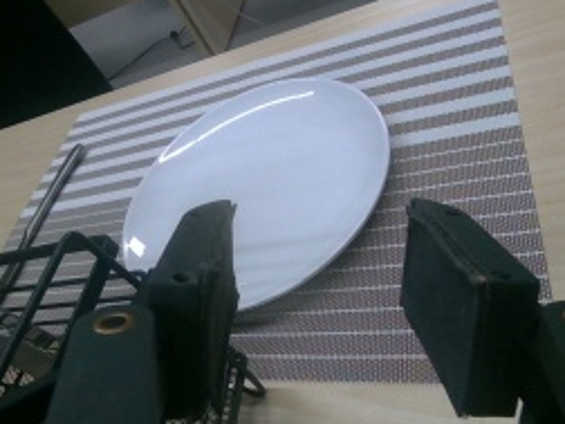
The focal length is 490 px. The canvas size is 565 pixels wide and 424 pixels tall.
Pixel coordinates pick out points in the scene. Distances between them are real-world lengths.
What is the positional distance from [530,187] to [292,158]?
154 mm

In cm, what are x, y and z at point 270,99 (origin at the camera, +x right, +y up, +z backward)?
(-1.0, 8.9, -38.6)

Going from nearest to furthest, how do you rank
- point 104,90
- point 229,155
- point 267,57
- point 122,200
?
point 229,155, point 122,200, point 267,57, point 104,90

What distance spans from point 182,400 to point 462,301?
0.046 metres

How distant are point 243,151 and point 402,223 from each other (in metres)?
0.146

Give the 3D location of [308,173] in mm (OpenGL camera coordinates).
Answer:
(17, 26, -331)

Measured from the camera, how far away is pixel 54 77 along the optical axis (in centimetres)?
151.2

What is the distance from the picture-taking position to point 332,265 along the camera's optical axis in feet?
0.931

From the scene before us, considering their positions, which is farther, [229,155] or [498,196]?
[229,155]

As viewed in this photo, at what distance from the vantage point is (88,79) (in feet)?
5.296

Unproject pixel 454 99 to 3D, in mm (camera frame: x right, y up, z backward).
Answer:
(113, 74, -322)

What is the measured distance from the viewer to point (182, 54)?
2041 mm

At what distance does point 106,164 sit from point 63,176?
2.01 inches

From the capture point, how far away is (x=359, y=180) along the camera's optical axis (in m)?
0.304

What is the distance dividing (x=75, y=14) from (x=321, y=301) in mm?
1843

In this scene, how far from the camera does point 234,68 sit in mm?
472

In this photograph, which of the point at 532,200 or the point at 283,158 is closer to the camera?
the point at 532,200

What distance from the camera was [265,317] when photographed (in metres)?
0.282

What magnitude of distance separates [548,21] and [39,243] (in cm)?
44.3

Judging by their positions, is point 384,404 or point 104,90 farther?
point 104,90

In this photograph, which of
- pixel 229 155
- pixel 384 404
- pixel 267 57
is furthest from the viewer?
pixel 267 57

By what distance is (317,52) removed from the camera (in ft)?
1.398

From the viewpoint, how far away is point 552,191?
0.252 m
